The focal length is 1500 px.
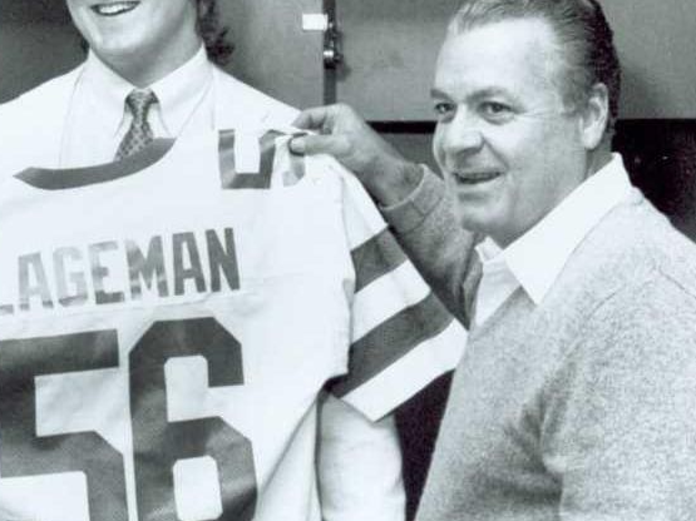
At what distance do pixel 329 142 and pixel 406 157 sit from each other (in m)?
0.96

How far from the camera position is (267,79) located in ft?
8.18

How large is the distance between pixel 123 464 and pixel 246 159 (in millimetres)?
436

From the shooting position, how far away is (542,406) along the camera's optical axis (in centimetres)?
131

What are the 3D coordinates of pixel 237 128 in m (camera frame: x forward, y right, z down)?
(2.04, -0.15, -0.18)

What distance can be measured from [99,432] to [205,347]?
18cm

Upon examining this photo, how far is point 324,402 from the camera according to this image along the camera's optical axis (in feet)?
6.79

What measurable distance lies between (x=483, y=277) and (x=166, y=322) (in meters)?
0.57

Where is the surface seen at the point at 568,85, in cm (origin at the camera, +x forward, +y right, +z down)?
(144, 21, -17)

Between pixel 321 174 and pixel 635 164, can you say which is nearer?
pixel 321 174

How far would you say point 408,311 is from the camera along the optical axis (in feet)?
6.76

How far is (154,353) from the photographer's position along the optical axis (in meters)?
1.99

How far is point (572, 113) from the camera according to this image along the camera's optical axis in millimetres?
1446

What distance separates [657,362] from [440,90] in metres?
0.40

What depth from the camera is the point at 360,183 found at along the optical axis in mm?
2031

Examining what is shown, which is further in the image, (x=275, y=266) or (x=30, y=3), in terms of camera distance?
(x=30, y=3)

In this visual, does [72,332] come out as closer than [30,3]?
Yes

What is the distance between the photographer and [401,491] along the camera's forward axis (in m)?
2.10

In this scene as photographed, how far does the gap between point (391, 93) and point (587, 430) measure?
1597mm

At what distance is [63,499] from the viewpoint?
196cm

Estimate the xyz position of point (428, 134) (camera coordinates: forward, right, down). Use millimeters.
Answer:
(2882, 152, -241)
